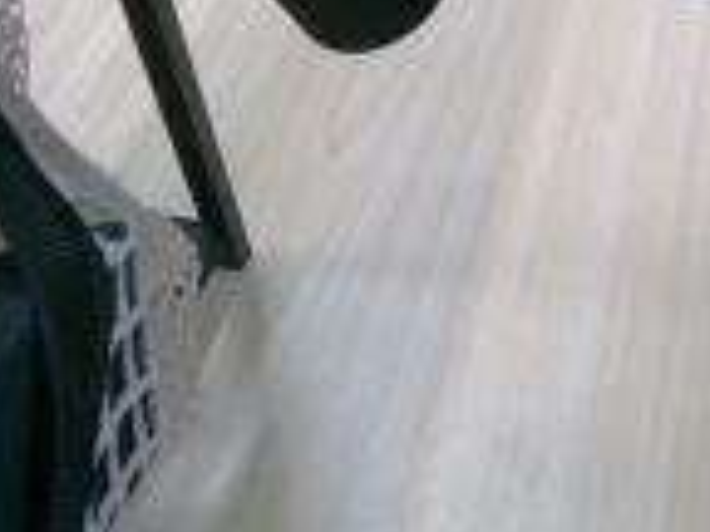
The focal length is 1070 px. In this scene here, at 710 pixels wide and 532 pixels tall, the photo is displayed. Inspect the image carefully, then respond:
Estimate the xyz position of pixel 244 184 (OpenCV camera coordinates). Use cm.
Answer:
(-4.2, -3.3, 43.7)

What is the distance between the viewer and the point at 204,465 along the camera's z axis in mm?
364

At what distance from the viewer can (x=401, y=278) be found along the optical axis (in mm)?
400

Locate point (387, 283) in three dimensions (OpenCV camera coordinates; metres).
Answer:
(0.013, 0.006, 0.399)

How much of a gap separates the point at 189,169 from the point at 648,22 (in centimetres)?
22.6

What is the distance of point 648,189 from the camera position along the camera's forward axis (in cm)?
41.0

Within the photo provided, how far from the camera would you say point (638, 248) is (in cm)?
39.3

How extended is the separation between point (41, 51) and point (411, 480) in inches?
10.74

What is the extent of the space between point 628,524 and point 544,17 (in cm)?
24.4

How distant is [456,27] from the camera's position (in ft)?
1.576

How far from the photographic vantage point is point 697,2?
472 millimetres

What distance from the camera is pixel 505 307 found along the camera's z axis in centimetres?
38.6

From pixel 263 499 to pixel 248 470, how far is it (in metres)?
0.012

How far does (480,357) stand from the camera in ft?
1.231

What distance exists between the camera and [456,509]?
0.343 meters

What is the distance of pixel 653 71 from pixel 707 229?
0.295ft

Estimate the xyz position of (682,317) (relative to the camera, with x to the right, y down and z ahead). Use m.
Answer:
(0.118, 0.019, 0.373)
